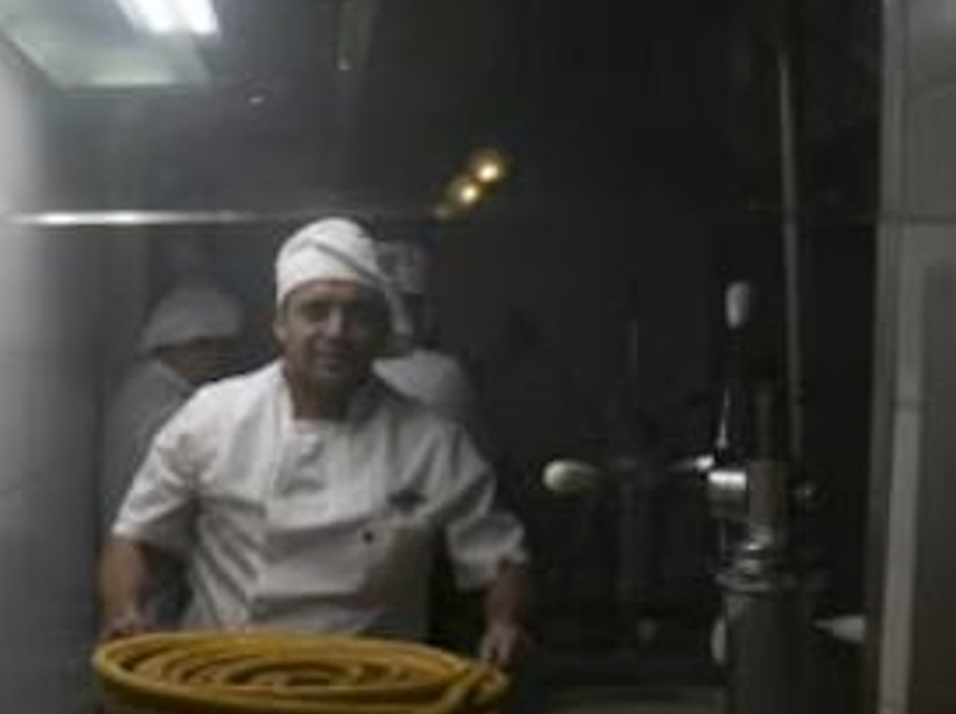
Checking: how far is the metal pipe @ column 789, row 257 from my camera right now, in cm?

The metal pipe @ column 789, row 257 sits about 311.9cm away.

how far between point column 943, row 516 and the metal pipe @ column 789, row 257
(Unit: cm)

Around 44.7cm.

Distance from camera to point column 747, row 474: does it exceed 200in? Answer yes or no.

no

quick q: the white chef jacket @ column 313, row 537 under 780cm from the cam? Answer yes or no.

yes

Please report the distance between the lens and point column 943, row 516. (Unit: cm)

Roughly 298.7cm.

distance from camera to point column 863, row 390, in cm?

Maybe 308.3cm.

